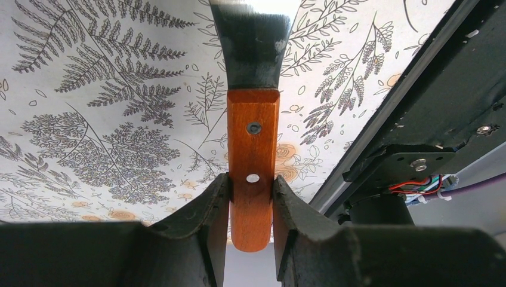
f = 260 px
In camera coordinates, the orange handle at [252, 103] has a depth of 11 cm.
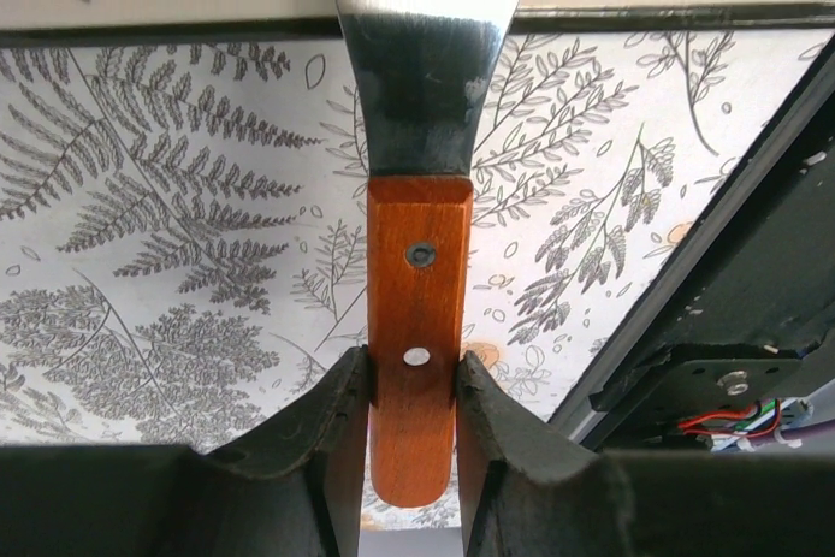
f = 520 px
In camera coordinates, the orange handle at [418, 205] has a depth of 11 cm.
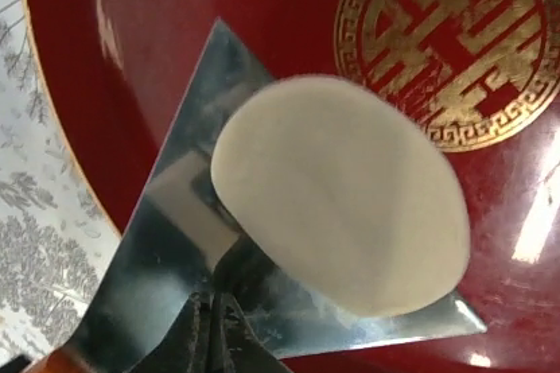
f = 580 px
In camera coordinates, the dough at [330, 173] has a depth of 13 cm.
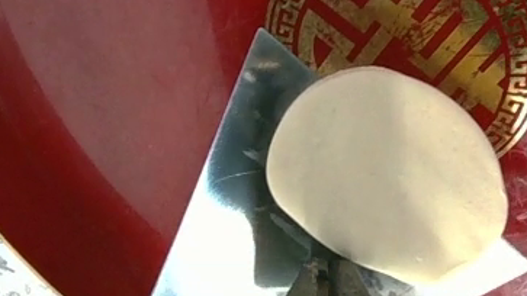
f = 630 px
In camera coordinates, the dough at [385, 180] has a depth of 14 cm.
